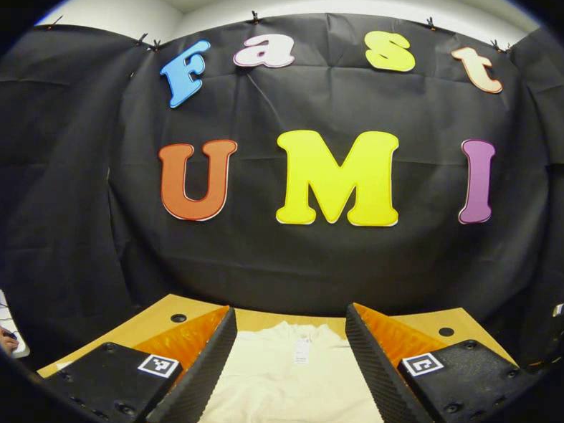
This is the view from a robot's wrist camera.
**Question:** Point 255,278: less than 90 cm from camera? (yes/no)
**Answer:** Yes.

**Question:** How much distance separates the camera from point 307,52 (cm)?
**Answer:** It's roughly 60.5 cm from the lens.

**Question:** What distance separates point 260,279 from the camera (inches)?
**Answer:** The depth is 26.6 in.

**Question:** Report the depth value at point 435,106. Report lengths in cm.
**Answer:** That's 53.2 cm.

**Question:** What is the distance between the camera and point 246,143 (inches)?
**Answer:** Roughly 26.3 in.

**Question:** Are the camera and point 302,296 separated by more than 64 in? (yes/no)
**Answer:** No.

